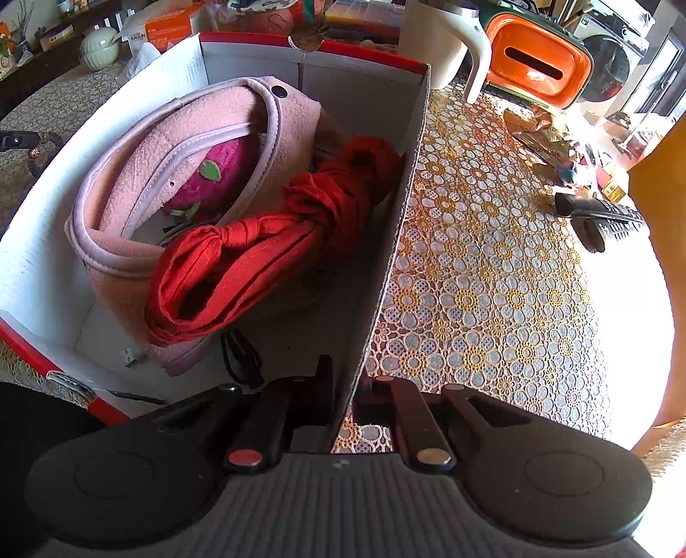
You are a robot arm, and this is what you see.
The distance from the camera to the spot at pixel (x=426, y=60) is 31.1 cm.
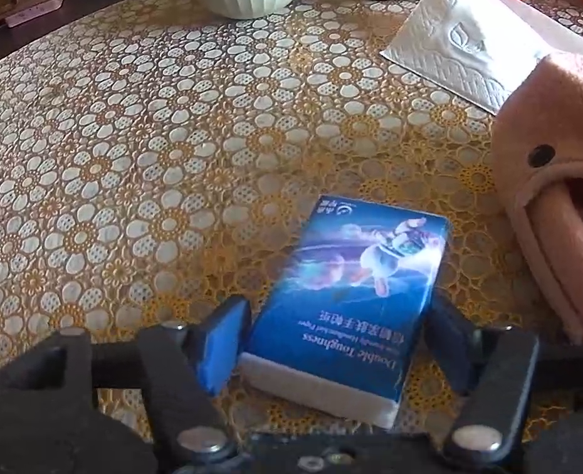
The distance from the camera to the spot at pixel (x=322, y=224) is 16.0 cm.
